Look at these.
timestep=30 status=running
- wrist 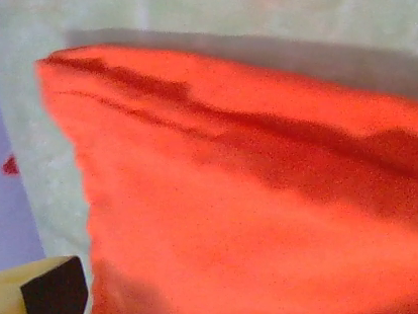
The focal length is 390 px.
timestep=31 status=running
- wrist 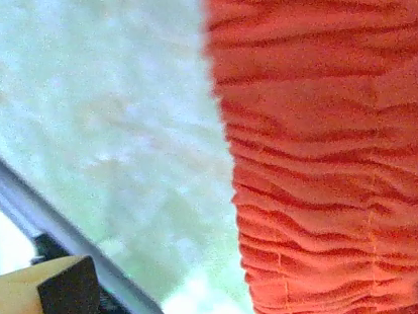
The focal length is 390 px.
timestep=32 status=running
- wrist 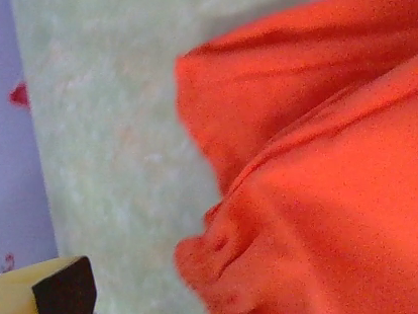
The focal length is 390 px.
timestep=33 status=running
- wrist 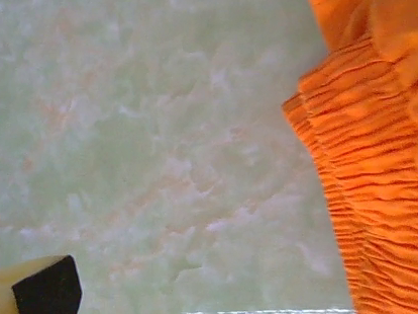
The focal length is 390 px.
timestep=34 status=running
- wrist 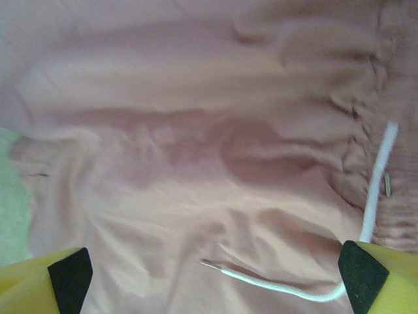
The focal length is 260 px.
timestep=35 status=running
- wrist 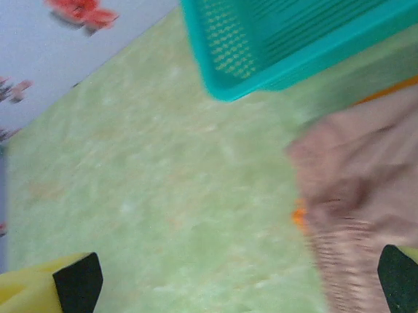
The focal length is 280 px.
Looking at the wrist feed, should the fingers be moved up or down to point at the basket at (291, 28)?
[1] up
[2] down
1
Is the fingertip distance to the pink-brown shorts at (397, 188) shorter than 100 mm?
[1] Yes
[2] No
2
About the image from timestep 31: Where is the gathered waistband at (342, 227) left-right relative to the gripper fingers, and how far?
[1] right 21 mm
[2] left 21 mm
1
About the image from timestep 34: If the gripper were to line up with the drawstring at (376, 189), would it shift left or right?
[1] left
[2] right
2
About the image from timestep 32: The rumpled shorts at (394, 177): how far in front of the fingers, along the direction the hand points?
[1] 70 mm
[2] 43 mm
1
